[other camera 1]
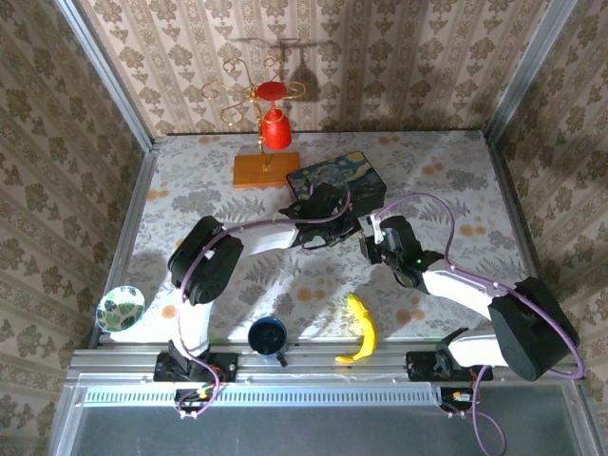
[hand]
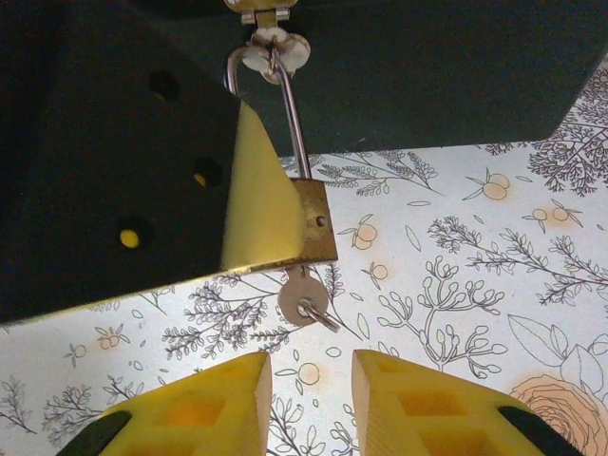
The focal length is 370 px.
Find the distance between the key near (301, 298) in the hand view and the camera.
approx. 10.9 centimetres
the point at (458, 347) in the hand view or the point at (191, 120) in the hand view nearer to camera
the point at (191, 120) in the hand view
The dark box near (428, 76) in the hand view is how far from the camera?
approx. 14.4 centimetres
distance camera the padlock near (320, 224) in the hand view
approx. 11.2 centimetres
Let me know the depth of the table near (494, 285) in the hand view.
approx. 16.4 centimetres
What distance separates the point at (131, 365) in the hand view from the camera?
approx. 16.8 centimetres
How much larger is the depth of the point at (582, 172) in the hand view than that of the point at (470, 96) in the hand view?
approx. 2.7 centimetres
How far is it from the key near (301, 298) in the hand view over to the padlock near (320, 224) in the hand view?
approx. 2.3 centimetres
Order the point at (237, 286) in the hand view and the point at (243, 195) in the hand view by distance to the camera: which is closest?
the point at (243, 195) in the hand view
